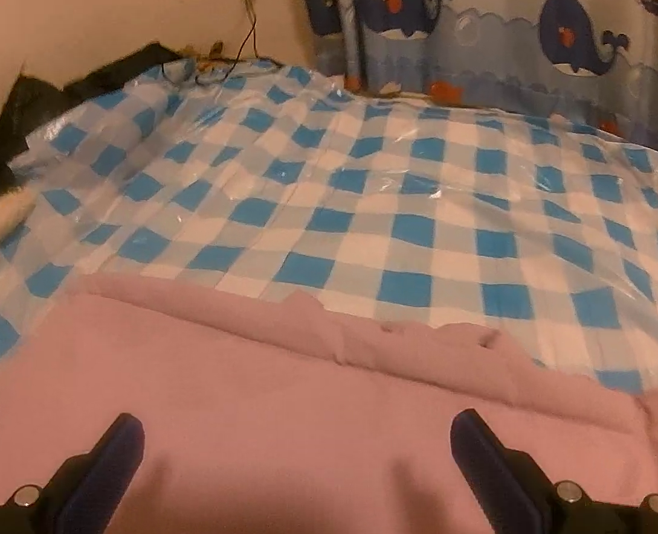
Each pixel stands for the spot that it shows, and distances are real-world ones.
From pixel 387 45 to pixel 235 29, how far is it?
499 millimetres

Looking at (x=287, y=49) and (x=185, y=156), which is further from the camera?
(x=287, y=49)

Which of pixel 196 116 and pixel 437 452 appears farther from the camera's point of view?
pixel 196 116

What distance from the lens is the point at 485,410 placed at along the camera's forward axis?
0.164m

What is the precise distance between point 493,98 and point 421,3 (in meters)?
0.296

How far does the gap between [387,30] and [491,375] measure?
0.885 metres

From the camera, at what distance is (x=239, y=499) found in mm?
132

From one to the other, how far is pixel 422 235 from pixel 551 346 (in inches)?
8.54

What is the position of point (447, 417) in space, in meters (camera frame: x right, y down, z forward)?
(0.059, 0.071, 0.163)

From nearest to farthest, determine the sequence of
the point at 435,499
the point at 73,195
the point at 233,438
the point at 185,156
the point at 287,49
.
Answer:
the point at 435,499, the point at 233,438, the point at 73,195, the point at 185,156, the point at 287,49

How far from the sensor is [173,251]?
44.5cm

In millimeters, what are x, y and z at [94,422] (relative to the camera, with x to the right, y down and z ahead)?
(-125, 80, 158)

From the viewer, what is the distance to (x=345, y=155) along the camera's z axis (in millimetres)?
621

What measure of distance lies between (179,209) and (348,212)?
0.239 metres

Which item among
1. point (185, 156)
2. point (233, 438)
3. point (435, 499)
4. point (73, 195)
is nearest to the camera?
point (435, 499)

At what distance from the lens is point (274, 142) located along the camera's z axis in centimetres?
61.9

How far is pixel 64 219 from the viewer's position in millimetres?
430

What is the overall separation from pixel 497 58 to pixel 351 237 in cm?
67.9

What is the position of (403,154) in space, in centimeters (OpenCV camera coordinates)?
(12.6, -19.1, 59.8)

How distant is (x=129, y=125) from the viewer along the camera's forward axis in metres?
0.545

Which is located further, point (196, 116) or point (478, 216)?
point (196, 116)

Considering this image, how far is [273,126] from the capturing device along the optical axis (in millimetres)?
644

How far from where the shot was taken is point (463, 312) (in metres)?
0.354
